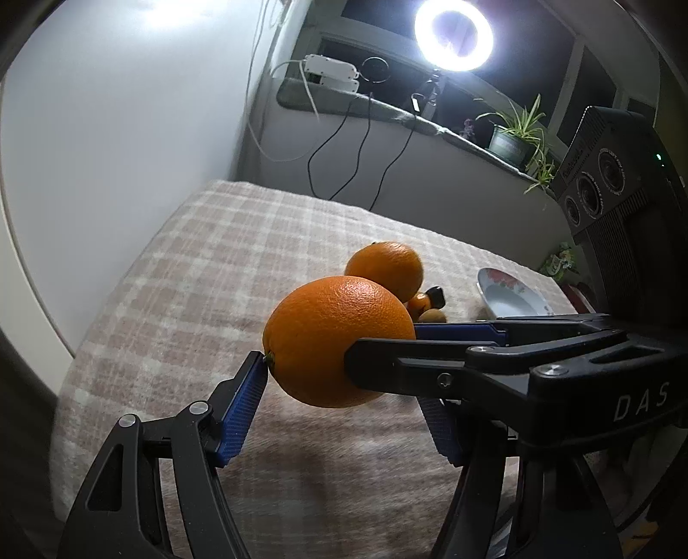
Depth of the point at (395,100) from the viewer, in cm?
The depth is 116.5 cm.

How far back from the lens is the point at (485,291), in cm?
It's roughly 31.2 cm from the lens.

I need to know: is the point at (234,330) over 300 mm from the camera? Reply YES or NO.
NO

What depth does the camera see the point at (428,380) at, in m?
It's roughly 0.070 m from the lens.

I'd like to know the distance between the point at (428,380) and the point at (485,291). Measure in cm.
Approximately 29.6 cm.

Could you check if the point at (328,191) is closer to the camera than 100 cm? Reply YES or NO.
YES

